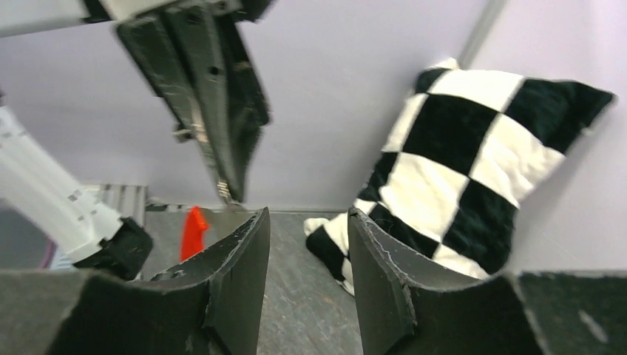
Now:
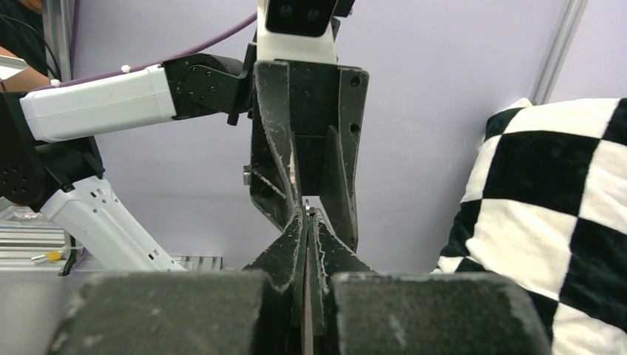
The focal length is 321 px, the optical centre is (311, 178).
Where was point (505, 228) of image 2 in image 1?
[413, 181]
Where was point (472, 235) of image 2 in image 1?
[386, 183]
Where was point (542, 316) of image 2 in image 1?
[426, 253]
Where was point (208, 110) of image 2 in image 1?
moved
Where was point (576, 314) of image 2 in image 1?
[449, 252]
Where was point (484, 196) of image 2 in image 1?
[403, 150]
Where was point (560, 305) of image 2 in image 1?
[440, 245]
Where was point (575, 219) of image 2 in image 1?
[467, 179]
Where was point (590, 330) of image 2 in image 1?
[457, 263]
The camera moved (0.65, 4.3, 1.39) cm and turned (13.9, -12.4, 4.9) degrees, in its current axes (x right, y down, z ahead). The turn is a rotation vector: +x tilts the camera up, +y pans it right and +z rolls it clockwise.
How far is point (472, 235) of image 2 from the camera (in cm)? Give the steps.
Match in image 1: (386, 183)
Lens distortion: small
Without the rotation = (386, 183) rotated by (-13.9, 12.4, -4.9) degrees = (472, 256)
Shift in y = 256 - 235 = 21 px
Pixels from centre = 256 - 178 = 78 px
Depth = (focal length * move down - pixels from centre * move ahead) / shift = (321 * 4.3 - 78 * 1.39) / 21 = (1380.3 - 108.42) / 21 = 1271.88 / 21 = 60.6 cm
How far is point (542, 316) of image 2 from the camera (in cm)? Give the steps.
Match in image 1: (426, 253)
Lens distortion: small
Without the rotation = (426, 253) rotated by (-13.9, 12.4, -4.9) degrees = (541, 341)
Shift in y = 341 - 316 = 25 px
Pixels from centre = 341 - 178 = 163 px
Depth = (focal length * move down - pixels from centre * move ahead) / shift = (321 * 4.3 - 163 * 1.39) / 25 = (1380.3 - 226.57) / 25 = 1153.73 / 25 = 46.1 cm
